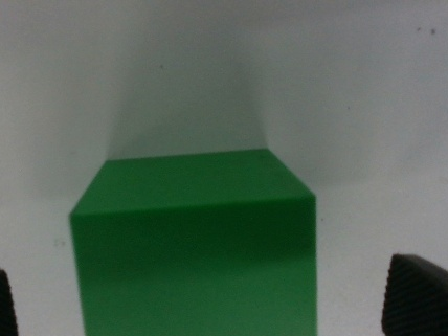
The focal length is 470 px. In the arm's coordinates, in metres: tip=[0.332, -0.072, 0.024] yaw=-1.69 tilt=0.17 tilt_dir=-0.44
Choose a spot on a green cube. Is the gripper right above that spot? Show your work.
Green cube: pixel (192, 223)
Going straight down, the gripper lands at: (206, 318)
Offset right in the picture ≈ -0.006 m
Offset up in the picture ≈ 0.032 m
Picture right, in the arm's axes = (cos(yaw), sin(yaw)) = (cos(-1.69), sin(-1.69)) = (-0.119, -0.993)
Picture up, in the arm's axes = (-sin(yaw), cos(yaw)) = (0.993, -0.119)
Move = offset right * picture right + offset up * picture up = -0.006 * (-0.119, -0.993) + 0.032 * (0.993, -0.119) = (0.032, 0.002) m
Target = tip + move = (0.332, -0.072) + (0.032, 0.002) = (0.364, -0.070) m
Distance to move = sqrt(0.032^2 + 0.002^2) = 0.032 m
Lined up (within 0.02 m)? 0.032 >= 0.02, so no
